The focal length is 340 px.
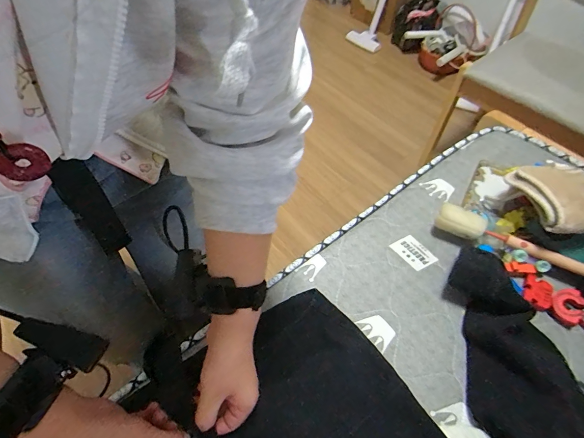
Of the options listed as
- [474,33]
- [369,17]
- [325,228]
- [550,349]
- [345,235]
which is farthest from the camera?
[369,17]

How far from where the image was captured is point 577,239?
550mm

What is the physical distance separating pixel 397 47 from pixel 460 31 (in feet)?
1.083

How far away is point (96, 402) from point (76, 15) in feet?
0.979

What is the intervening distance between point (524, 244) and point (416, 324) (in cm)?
22.9

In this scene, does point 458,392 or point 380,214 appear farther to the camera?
point 380,214

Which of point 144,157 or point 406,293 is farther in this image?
point 406,293

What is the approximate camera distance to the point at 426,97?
64.69 inches

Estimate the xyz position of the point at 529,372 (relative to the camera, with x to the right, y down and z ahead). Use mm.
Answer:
(326, 211, 467)

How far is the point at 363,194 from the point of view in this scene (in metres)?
1.302

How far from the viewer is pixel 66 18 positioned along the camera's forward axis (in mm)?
138

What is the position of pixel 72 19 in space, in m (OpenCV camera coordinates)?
(-0.087, -0.079, 0.138)

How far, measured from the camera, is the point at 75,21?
0.139m

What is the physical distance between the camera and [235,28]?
140 millimetres

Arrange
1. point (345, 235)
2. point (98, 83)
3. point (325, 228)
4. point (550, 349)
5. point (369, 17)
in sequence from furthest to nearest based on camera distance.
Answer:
point (369, 17) → point (325, 228) → point (345, 235) → point (550, 349) → point (98, 83)

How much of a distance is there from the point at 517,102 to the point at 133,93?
1.136m

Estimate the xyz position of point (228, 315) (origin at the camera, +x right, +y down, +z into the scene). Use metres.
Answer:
(-0.061, 0.094, 0.334)

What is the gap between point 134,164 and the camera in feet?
1.261

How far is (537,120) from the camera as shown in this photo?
0.990 meters

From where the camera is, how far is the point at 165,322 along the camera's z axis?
512 mm

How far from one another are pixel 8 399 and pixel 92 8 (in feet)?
0.919

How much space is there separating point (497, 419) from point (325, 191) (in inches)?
37.45

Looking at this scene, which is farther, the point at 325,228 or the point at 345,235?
the point at 325,228
